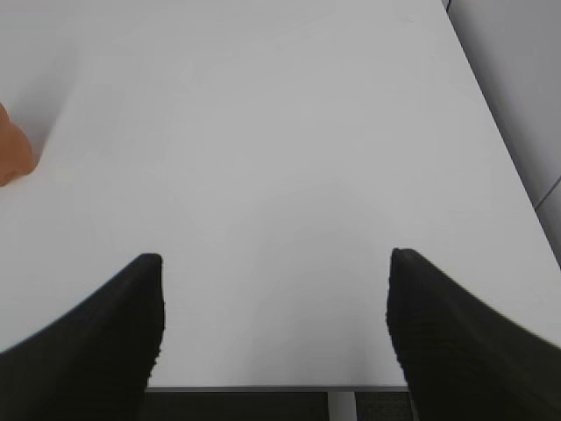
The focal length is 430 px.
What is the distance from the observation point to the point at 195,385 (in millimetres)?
332

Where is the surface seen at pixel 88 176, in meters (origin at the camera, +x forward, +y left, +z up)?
(0.443, 0.199, 0.018)

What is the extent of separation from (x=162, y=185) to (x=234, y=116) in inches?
4.83

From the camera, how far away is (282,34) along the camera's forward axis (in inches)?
23.61

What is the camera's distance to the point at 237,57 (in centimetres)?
56.7

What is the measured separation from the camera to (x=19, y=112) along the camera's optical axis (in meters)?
0.492

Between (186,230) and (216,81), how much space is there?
0.712ft

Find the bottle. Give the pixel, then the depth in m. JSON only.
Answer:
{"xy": [11, 153], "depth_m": 0.422}

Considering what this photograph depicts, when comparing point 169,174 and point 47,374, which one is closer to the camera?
point 47,374

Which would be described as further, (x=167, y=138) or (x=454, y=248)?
(x=167, y=138)

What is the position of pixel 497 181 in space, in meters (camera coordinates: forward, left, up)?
(0.458, -0.227, 0.014)

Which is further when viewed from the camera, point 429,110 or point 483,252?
point 429,110

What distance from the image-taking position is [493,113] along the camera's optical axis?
596 mm

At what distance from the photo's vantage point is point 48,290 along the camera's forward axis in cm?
37.1

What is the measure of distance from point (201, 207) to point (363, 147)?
7.50 inches

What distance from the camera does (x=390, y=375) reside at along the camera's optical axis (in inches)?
13.42

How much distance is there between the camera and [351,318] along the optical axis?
0.366m

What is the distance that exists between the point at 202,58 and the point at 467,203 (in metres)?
0.369
